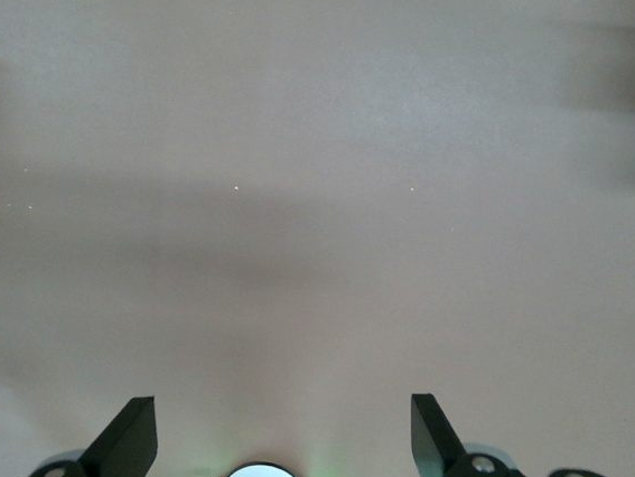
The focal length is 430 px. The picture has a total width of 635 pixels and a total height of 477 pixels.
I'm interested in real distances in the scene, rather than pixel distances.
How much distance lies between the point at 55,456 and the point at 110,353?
0.236 metres

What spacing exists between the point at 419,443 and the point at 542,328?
584mm

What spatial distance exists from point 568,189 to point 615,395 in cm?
33.3

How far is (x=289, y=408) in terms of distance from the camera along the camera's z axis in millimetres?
690

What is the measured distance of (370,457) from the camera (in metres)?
0.704

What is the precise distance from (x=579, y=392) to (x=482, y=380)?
15.0 centimetres

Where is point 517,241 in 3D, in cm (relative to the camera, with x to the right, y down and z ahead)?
(28.3, 0.4, 61.2)

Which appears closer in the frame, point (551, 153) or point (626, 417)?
point (551, 153)

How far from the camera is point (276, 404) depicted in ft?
2.265

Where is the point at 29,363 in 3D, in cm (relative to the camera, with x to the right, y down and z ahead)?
(-47.1, 20.5, 69.6)

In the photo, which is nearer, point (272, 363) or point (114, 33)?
point (114, 33)

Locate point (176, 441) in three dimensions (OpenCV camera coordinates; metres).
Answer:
(-0.237, 0.341, 0.716)

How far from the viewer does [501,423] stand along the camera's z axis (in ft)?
2.224

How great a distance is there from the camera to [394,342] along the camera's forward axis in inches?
25.81

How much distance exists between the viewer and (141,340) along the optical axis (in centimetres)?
67.7

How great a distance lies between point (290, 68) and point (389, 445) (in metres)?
0.593

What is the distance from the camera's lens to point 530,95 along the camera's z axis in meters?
0.569

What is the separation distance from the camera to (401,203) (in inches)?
23.96

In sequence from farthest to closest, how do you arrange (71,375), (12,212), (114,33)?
(71,375), (12,212), (114,33)

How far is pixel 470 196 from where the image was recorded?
1.974ft

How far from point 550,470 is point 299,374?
0.436 metres

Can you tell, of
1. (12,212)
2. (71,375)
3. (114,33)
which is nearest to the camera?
(114,33)
